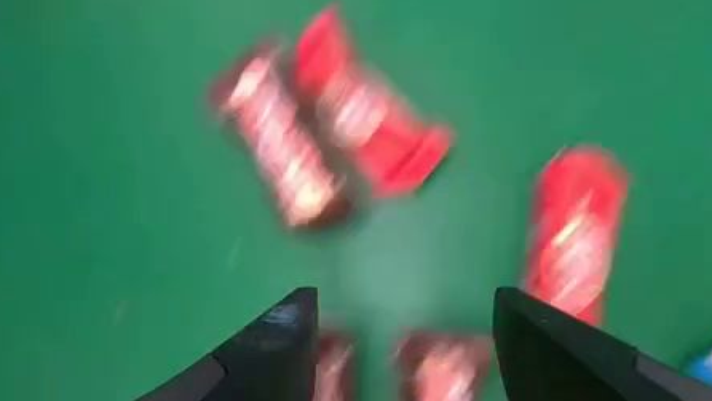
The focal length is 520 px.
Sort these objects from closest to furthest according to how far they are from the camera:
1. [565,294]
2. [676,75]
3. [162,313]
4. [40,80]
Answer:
1. [565,294]
2. [676,75]
3. [162,313]
4. [40,80]

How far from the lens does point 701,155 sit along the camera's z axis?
212 mm

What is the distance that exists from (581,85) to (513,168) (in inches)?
1.88

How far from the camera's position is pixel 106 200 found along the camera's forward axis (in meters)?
0.27

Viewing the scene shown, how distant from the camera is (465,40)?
246 mm

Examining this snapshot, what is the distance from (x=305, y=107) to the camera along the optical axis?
24.0cm

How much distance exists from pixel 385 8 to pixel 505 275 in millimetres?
140

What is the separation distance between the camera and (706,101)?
21.6 centimetres

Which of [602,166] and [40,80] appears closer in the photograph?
[602,166]

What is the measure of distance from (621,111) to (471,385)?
0.13 metres

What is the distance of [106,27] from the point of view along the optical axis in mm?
295

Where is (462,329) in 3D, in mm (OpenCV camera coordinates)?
(46, 56, 219)

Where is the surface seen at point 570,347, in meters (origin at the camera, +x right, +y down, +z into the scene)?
(0.032, 0.022, 0.076)

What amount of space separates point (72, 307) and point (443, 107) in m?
0.21

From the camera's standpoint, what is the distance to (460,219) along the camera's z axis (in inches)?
9.02

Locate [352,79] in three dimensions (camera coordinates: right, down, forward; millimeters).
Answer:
(-2, -53, 231)

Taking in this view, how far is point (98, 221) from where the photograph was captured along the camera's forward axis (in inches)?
10.70

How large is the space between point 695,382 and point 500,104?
18.4 centimetres

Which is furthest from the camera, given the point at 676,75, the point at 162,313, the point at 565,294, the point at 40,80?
the point at 40,80

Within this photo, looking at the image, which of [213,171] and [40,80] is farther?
[40,80]

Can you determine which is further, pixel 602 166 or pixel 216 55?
pixel 216 55

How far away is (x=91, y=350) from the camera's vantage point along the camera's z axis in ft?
0.84

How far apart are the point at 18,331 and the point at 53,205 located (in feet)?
0.22
